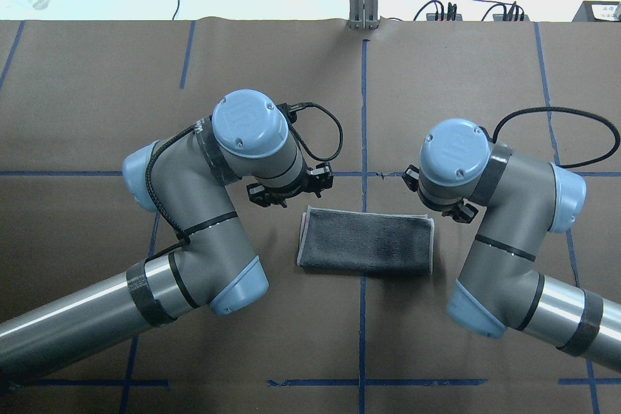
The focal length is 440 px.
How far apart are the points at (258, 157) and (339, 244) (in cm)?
34.6
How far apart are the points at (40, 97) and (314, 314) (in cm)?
76.6
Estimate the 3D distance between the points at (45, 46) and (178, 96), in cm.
35.1
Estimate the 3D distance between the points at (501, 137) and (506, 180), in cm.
46.4
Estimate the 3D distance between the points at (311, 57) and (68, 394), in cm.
80.5
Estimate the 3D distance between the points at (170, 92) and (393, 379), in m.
0.76
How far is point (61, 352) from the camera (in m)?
0.47
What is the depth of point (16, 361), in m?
0.46
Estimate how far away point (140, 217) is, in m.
0.86
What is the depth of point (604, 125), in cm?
94.3
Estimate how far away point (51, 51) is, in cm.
100.2
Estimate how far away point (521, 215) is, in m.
0.50
